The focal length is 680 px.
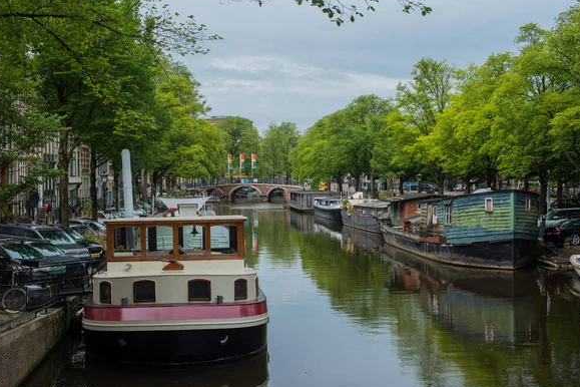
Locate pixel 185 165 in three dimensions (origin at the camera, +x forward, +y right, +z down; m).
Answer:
(63.57, -9.69, -2.56)

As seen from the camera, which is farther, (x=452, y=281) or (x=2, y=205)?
(x=452, y=281)

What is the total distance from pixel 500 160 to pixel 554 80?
7698 mm

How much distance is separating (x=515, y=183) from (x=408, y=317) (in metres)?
54.0

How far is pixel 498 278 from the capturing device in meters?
29.7

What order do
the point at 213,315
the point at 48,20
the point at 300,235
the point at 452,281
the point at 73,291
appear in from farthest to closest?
the point at 300,235 > the point at 452,281 > the point at 73,291 > the point at 213,315 > the point at 48,20

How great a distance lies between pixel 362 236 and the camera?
55010 mm

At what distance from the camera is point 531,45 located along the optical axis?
121 ft

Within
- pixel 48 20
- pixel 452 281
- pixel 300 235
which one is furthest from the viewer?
pixel 300 235

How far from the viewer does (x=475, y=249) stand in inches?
1277

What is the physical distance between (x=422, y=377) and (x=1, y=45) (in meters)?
11.6

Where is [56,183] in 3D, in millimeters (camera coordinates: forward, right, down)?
(53654, -18335, -747)

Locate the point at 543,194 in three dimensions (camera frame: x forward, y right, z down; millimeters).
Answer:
(43083, 15925, 31)

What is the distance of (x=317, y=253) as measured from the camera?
42.1m

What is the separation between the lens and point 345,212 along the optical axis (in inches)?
2583

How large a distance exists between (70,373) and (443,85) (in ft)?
151

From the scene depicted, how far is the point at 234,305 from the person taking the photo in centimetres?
1602

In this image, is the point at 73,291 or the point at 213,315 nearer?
the point at 213,315

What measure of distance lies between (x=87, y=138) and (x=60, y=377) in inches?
668

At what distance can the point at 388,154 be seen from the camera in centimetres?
7160

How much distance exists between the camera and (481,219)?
31894mm

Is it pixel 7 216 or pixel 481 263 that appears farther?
pixel 7 216

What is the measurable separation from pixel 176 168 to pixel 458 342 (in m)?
47.6
